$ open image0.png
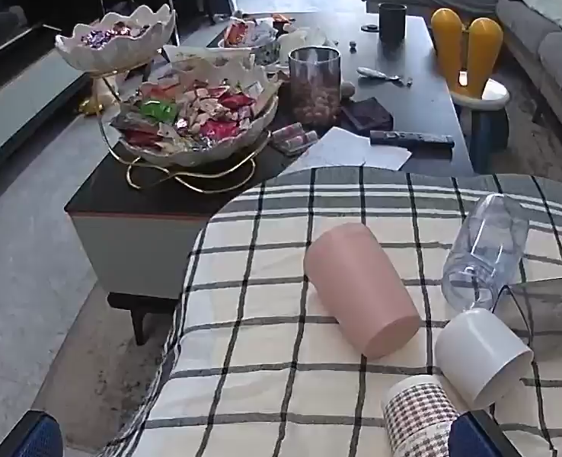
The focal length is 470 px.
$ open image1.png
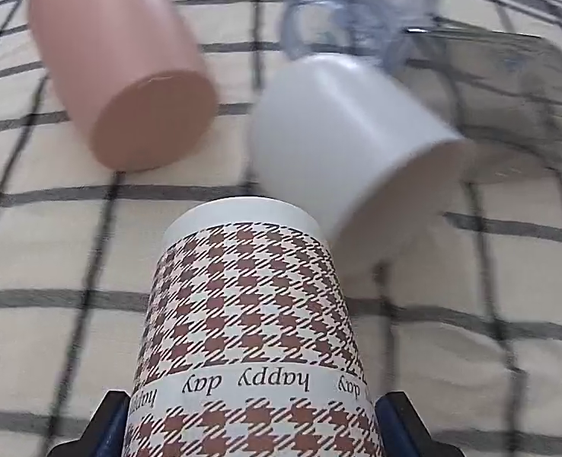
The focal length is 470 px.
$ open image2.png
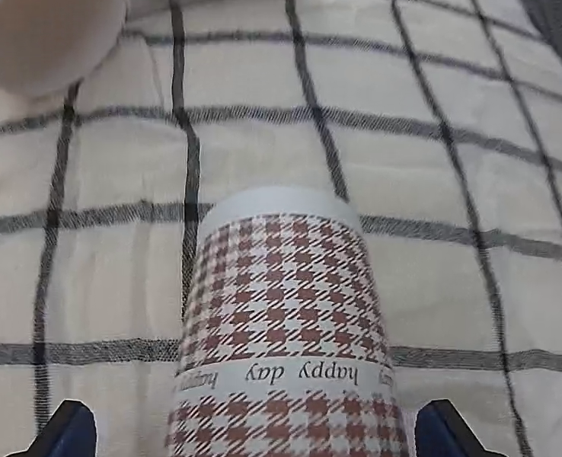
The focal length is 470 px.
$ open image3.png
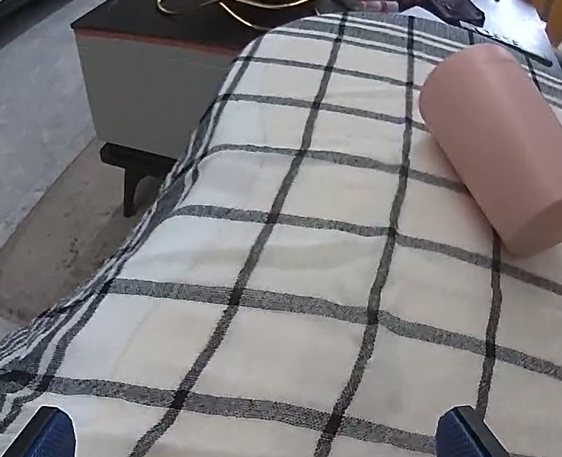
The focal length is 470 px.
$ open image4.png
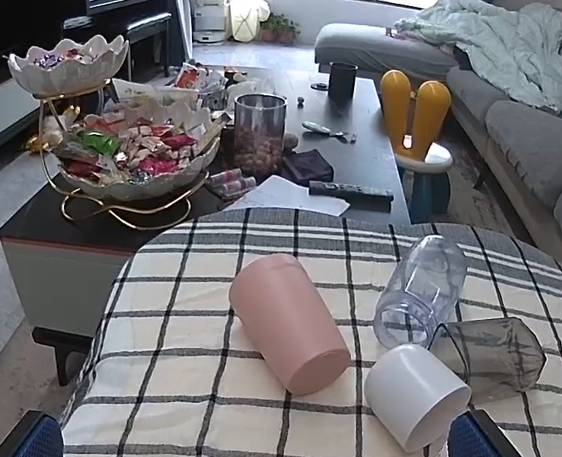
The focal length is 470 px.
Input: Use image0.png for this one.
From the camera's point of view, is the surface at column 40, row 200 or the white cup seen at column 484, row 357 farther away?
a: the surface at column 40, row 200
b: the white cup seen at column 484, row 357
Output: a
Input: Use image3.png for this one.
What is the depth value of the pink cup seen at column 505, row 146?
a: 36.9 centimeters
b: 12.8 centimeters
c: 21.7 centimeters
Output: c
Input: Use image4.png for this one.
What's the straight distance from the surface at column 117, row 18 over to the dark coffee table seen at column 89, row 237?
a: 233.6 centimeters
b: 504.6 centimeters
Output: a
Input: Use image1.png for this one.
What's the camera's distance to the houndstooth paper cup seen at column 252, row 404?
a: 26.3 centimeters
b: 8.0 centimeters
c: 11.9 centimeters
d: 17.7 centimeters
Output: b
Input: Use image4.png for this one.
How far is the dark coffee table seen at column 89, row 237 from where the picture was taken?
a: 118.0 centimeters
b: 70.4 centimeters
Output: b
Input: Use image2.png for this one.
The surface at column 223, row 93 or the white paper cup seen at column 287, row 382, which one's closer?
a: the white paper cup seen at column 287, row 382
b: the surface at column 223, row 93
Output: a
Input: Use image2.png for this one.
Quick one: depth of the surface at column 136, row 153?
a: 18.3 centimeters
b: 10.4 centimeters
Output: a
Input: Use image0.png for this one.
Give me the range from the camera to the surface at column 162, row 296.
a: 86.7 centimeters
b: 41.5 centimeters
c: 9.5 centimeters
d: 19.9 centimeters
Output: a
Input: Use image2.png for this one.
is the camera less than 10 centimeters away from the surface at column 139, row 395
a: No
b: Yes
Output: a
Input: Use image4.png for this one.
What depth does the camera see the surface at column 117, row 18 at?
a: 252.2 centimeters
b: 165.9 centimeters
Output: a
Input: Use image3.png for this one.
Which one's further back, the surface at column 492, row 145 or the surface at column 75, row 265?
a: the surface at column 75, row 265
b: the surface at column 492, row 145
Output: a
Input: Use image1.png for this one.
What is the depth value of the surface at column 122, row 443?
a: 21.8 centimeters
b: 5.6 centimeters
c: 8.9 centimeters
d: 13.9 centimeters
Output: c
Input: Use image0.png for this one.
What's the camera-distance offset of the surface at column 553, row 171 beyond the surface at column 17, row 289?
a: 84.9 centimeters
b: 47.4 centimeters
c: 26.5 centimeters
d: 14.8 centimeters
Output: c
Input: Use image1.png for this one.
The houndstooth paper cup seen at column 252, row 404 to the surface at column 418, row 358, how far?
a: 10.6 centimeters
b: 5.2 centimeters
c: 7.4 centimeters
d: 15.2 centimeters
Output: a
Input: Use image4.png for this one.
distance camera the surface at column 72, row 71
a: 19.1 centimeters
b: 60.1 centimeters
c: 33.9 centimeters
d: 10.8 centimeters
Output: b
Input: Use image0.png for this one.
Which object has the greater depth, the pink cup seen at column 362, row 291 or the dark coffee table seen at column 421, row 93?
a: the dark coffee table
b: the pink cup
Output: a
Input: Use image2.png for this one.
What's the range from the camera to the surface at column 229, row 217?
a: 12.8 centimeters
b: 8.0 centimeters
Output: a
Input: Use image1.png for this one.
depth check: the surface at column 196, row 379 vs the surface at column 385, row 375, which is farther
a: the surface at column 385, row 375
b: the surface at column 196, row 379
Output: a
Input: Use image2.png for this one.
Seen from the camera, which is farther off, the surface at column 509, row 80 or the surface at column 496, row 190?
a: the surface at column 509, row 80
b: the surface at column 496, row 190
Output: a
